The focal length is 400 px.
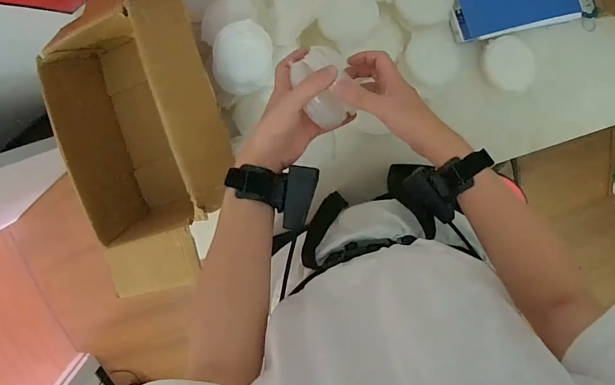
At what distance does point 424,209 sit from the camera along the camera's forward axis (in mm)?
450

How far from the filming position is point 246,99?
60.3cm

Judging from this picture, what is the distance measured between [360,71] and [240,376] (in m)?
0.37

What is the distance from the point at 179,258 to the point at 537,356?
449 millimetres

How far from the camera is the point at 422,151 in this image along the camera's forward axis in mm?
417

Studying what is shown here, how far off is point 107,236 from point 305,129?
1.204 feet

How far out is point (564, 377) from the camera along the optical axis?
0.19 metres

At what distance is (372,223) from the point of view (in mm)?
497

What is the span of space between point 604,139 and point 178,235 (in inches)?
62.15

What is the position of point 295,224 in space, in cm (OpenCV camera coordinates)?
(-1.3, 3.5, 43.4)

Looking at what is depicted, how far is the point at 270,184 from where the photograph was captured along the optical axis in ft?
1.41

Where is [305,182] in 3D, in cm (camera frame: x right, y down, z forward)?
(-0.2, -1.1, 43.6)

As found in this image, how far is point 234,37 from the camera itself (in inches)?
21.64

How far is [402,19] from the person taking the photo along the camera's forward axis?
22.53 inches

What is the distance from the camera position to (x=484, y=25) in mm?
554

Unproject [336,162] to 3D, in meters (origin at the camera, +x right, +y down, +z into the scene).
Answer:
(0.048, -0.052, 0.676)
